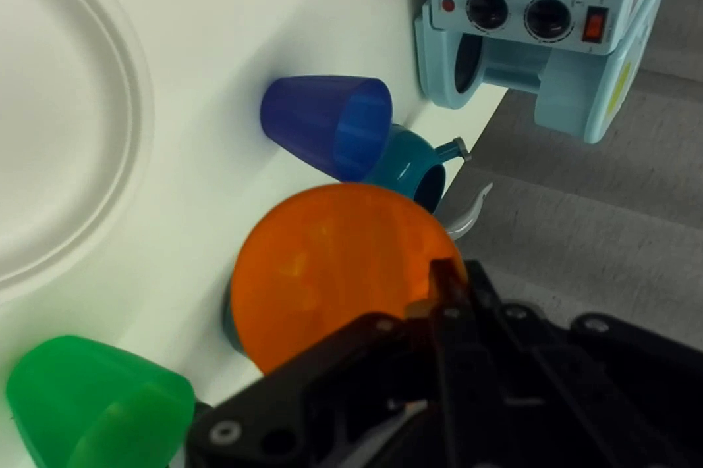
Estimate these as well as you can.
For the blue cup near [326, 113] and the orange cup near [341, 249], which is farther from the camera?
blue cup
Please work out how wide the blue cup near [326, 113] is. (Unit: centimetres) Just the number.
6.6
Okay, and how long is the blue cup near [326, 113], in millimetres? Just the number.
99
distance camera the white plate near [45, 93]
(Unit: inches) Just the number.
9.2
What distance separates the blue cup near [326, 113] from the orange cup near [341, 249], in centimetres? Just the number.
17.1
